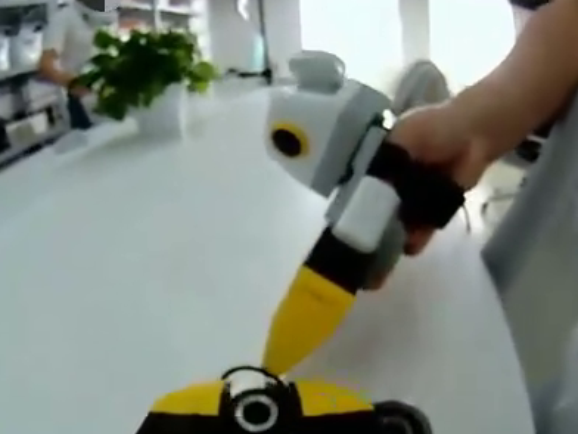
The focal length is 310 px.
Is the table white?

Yes, it is.

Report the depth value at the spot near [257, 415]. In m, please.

0.114m.

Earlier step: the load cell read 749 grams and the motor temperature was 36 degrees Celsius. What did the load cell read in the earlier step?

The load cell read 749 grams.

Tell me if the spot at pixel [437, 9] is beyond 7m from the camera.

No.

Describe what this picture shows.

A person's hand holds a grey and black device with a yellow tapered tip over a white table, with greenery and shelves in the background.

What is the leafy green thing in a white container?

A potted plant

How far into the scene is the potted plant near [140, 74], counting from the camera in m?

0.615m.

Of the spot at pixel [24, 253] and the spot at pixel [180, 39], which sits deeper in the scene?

The spot at pixel [180, 39].

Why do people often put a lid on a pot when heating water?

A lid keeps the heat in, so the water boils faster.

